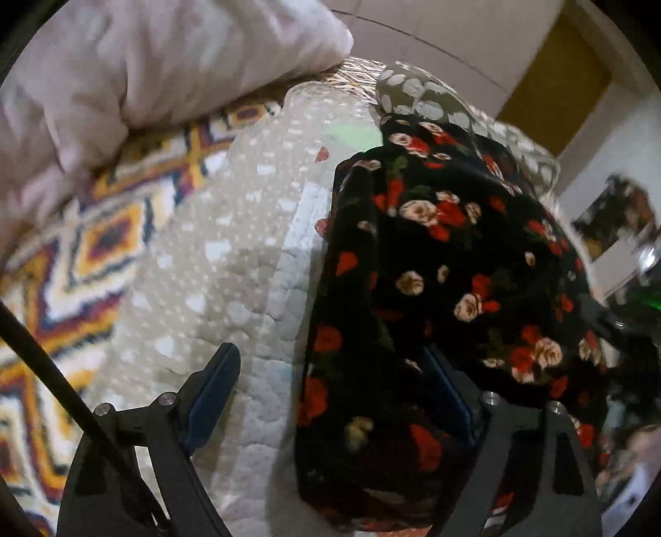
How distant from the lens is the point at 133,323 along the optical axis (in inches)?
4.78

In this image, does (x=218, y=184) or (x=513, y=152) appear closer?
(x=218, y=184)

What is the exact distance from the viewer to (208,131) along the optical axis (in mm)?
253

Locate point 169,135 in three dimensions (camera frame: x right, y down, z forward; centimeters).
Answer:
(-19.7, -17.5, 23.4)

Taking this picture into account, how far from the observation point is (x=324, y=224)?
0.677ft

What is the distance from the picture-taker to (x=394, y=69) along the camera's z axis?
1.096ft

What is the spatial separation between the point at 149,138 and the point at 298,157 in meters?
0.196

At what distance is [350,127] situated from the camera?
32.8 centimetres

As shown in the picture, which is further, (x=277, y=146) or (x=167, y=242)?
(x=277, y=146)

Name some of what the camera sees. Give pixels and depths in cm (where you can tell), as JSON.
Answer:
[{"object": "spotted cushion", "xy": [425, 99], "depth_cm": 29.0}, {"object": "geometric patterned blanket", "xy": [82, 256]}, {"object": "black floral garment", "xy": [446, 264]}]

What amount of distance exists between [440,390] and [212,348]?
11.9 centimetres

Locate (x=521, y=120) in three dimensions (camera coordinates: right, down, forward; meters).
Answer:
(1.911, -1.544, 1.604)

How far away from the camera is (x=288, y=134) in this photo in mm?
271

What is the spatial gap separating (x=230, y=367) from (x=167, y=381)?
0.051m

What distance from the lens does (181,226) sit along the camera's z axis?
165 millimetres

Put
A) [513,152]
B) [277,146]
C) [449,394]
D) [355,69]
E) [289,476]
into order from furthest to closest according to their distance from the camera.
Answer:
[355,69], [513,152], [277,146], [289,476], [449,394]

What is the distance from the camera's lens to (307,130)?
11.29 inches

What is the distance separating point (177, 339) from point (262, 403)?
0.201 ft
